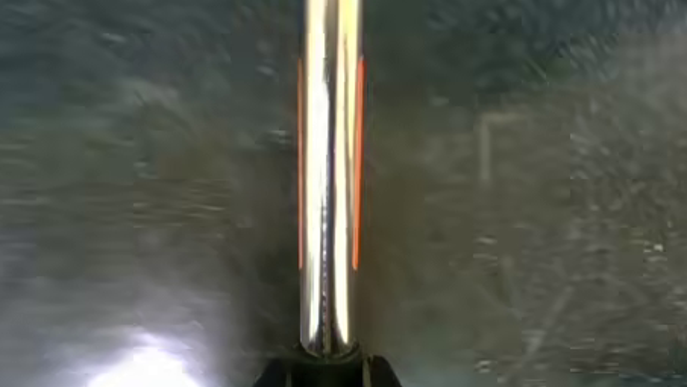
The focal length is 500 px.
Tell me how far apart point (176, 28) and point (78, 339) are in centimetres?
11.7

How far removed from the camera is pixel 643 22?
0.697 feet

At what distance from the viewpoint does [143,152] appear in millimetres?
177

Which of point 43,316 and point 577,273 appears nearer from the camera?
point 43,316

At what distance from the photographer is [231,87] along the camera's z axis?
0.185 metres

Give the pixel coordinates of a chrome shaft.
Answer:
(328, 134)

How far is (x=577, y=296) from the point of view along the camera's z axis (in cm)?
18.7

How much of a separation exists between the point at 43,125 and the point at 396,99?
129 millimetres

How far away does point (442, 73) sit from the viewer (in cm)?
19.7

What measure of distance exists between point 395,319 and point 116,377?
0.098m

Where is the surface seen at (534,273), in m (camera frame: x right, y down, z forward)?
(0.071, 0.030, 0.187)

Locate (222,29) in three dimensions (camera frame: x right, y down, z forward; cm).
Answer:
(-4.6, -6.2, 18.9)

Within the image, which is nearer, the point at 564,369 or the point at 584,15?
the point at 564,369

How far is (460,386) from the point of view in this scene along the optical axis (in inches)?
6.92

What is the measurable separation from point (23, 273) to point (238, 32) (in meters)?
0.115

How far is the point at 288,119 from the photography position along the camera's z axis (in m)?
0.186

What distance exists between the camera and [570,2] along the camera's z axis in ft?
0.687
